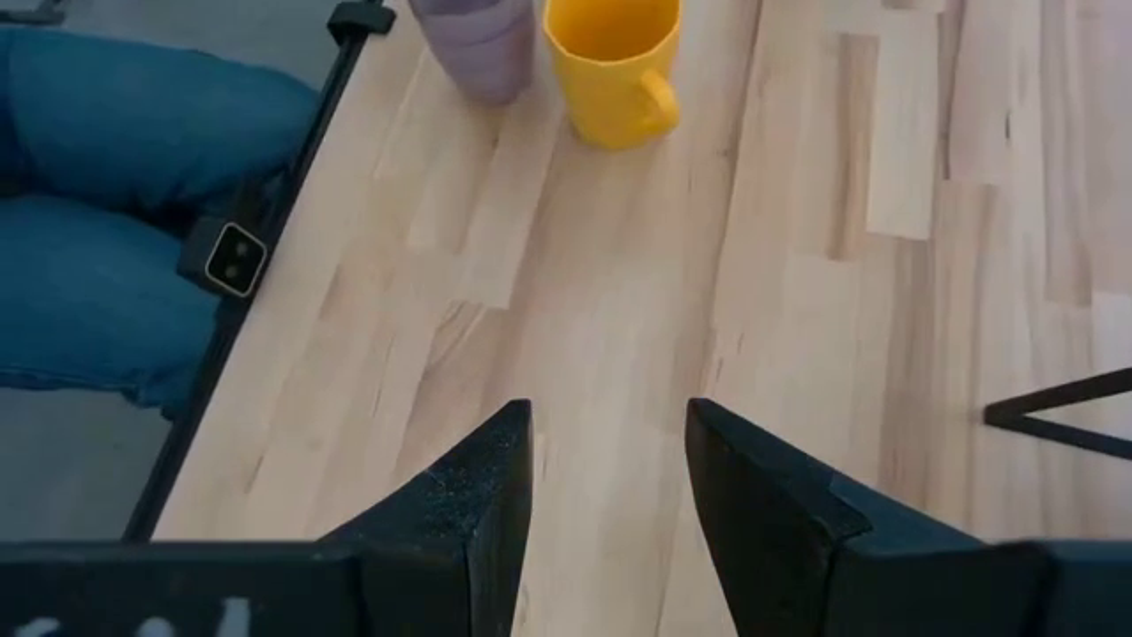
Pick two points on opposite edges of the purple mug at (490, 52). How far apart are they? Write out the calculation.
True size ≈ 7.3 cm
Edges: (434, 52), (533, 52)
Size in the image = 533 − 434 = 99 px
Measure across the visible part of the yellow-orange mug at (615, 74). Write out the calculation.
True size ≈ 7.1 cm
Edges: (558, 74), (667, 74)
Size in the image = 667 − 558 = 109 px
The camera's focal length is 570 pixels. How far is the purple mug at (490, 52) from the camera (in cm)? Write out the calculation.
Distance = focal length × true size / size in the image = 570 × 7.3 / 99 = 42.0 cm
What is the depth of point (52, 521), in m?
1.223
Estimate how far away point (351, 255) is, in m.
0.436
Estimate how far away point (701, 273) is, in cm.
39.8
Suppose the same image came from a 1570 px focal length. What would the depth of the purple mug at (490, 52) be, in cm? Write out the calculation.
Distance = focal length × true size / size in the image = 1570 × 7.3 / 99 = 115.8 cm
